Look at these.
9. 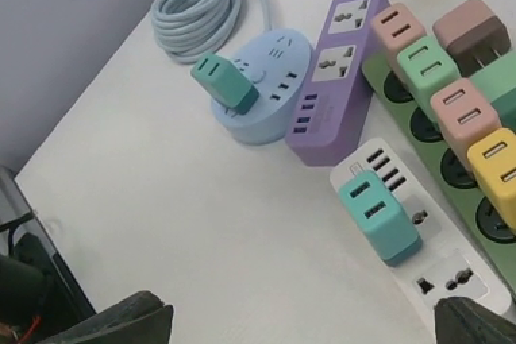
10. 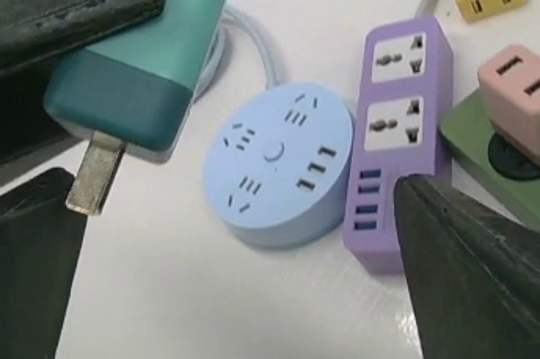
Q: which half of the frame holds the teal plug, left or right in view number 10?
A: Left
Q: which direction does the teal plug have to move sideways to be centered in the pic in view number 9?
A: Left
